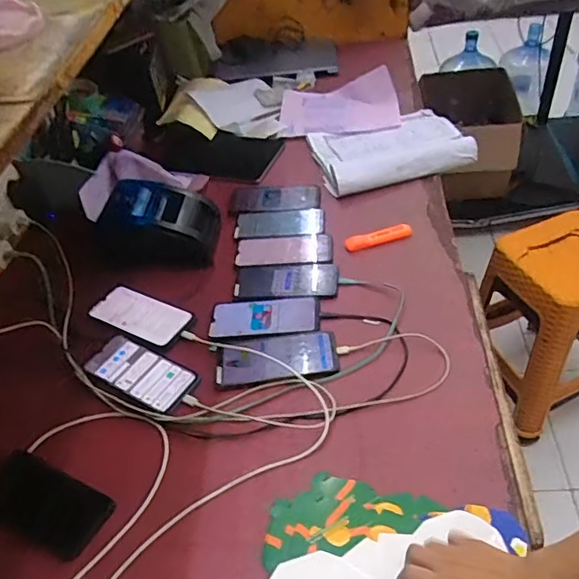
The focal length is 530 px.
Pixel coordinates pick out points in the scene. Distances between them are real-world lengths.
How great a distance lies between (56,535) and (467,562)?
17.98 inches

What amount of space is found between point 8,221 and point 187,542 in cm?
60.9

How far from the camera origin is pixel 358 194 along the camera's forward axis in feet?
3.405

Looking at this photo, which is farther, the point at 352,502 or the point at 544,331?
the point at 544,331

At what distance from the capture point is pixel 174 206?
3.040 ft

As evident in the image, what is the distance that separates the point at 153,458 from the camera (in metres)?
0.660

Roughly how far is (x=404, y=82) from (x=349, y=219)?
0.702 metres

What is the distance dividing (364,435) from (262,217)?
0.510m

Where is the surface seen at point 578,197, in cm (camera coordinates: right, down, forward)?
(124.4, -39.3, 221.3)

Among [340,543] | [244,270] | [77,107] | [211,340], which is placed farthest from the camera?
[77,107]

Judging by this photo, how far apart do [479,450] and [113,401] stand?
482mm

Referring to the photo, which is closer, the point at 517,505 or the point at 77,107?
the point at 517,505

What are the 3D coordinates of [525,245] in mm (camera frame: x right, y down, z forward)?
(606, -112, 1320)

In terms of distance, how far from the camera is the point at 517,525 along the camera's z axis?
531 mm

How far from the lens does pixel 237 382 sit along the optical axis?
73.1 cm

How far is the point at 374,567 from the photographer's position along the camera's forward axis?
1.687 ft

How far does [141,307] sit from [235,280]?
0.510ft

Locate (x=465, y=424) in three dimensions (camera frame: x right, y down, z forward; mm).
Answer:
(223, 171, 637)

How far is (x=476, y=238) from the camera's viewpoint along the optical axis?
2174mm

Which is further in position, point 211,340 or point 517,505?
point 211,340

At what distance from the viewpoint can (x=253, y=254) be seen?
0.958 metres

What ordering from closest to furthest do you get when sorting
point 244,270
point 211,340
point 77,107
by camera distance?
point 211,340, point 244,270, point 77,107

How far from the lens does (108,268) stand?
35.07 inches
